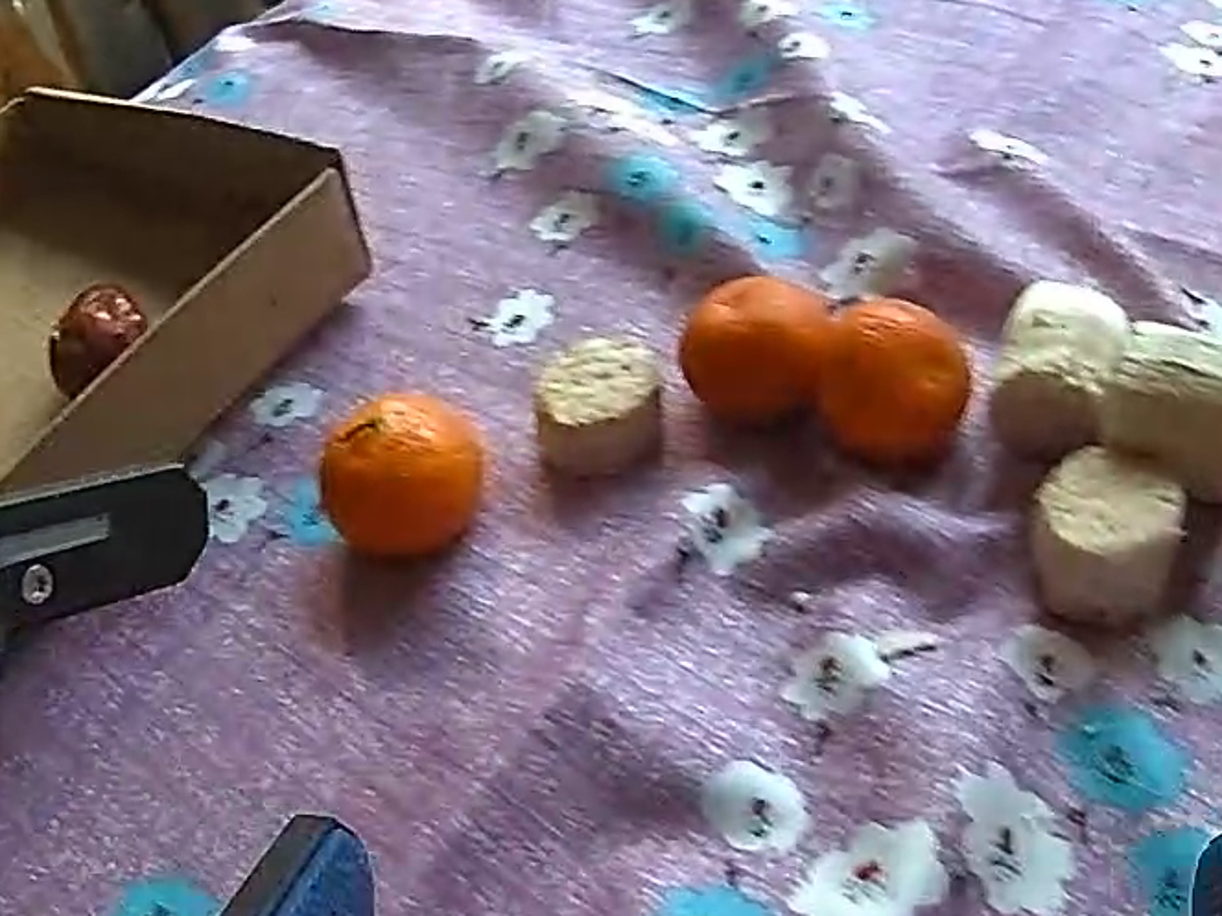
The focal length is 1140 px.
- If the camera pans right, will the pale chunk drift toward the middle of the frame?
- Yes
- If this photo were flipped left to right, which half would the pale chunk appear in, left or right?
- Left
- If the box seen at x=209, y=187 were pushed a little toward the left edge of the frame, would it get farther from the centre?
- Yes
